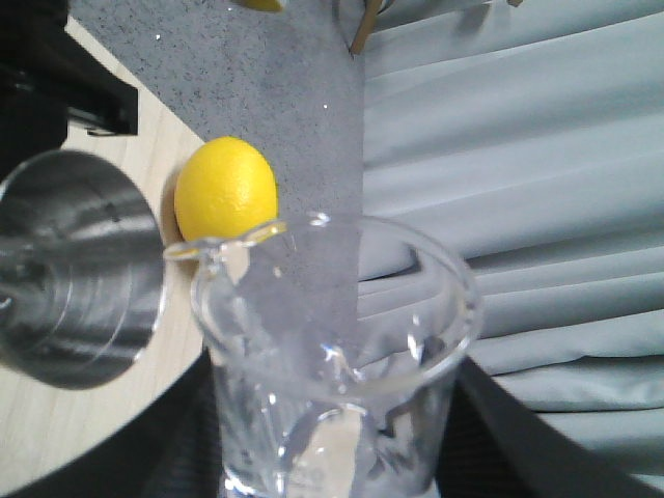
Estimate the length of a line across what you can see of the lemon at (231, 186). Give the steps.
Actual size ≈ 6.4 cm
Endpoints: (175, 191), (275, 183)
Apparent size = √((275 − 175)² + (191 − 183)²) = 100 px
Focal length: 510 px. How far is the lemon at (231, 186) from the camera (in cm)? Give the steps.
Distance = focal length × actual size / apparent size = 510 × 6.4 / 100 = 32.6 cm
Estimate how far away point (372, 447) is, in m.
0.073
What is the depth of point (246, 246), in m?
0.086
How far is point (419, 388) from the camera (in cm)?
7.5
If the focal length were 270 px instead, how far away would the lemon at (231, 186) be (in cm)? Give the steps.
Distance = focal length × actual size / apparent size = 270 × 6.4 / 100 = 17.3 cm
